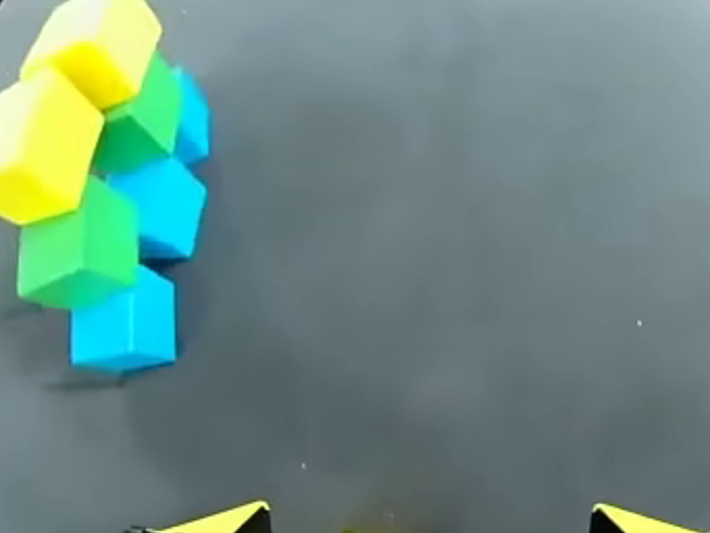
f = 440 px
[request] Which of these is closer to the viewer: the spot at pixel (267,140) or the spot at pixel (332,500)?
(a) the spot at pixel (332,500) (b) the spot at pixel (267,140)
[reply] (a)
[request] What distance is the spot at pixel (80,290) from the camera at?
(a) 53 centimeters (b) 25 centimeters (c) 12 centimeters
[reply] (c)
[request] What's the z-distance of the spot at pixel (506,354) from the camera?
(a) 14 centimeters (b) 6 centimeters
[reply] (a)
